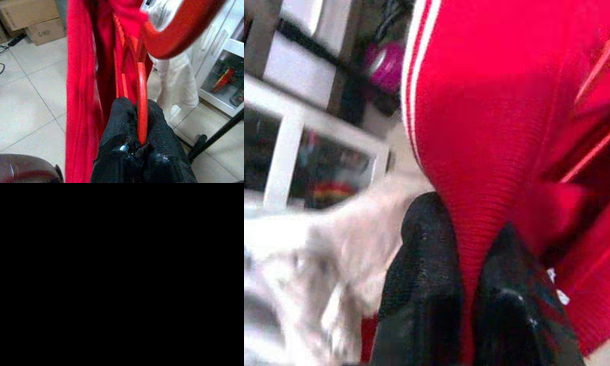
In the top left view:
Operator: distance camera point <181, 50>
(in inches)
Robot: Close to 2.0 in.
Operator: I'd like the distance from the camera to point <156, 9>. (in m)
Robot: Its depth is about 0.362 m.
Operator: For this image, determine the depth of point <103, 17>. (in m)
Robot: The camera is 0.171 m from point <103, 17>.
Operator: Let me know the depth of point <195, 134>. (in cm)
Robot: Looks like 91.7 cm.
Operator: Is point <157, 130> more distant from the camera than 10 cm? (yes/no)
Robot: no
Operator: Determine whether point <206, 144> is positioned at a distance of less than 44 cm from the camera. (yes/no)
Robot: no
